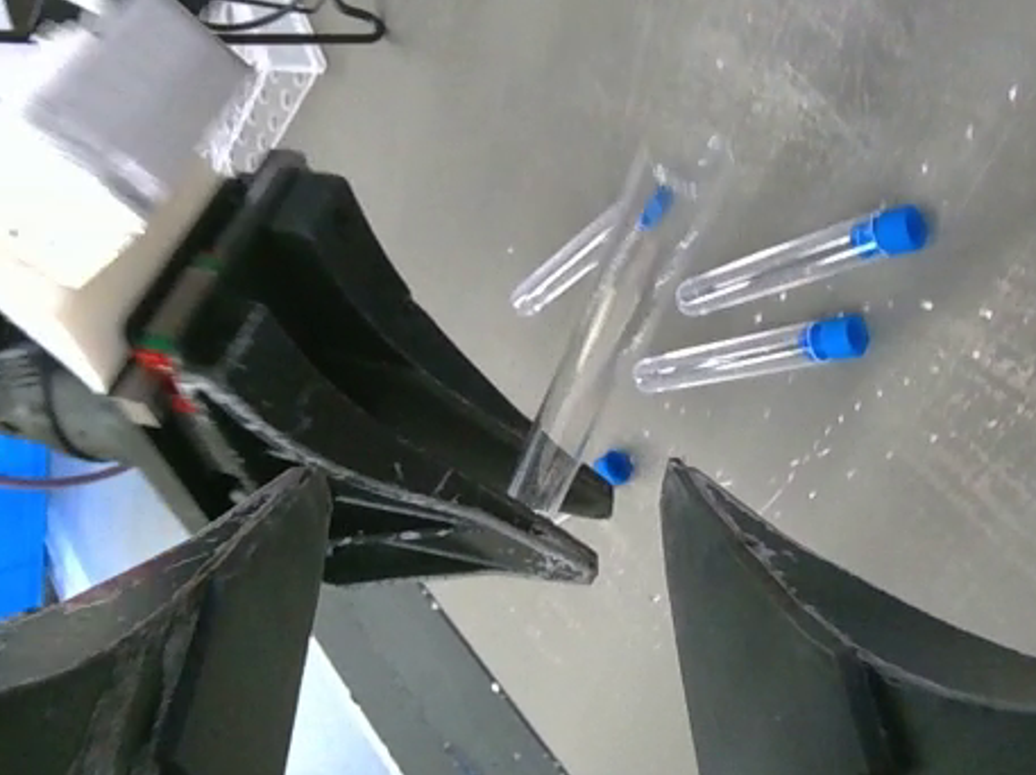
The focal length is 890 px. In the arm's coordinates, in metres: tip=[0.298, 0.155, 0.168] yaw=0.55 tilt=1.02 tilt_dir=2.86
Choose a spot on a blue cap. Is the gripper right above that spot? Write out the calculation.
Blue cap: at (830, 341)
Where the gripper would land: (905, 366)
Error right in the picture ≈ -0.018 m
Error up in the picture ≈ 0.007 m
Picture right, in the arm's axes = (cos(yaw), sin(yaw)) = (cos(0.55), sin(0.55)) = (0.853, 0.523)
Picture up, in the arm's axes = (-sin(yaw), cos(yaw)) = (-0.523, 0.853)
Move = error right × picture right + error up × picture up = -0.018 × (0.853, 0.523) + 0.007 × (-0.523, 0.853) = (-0.019, -0.003) m
Goal = tip + move = (0.298, 0.155) + (-0.019, -0.003) = (0.279, 0.152) m
Distance to move = √((-0.019)² + (-0.003)²) = 0.019 m
Lined up (within 0.02 m)? 0.019 < 0.02, so yes
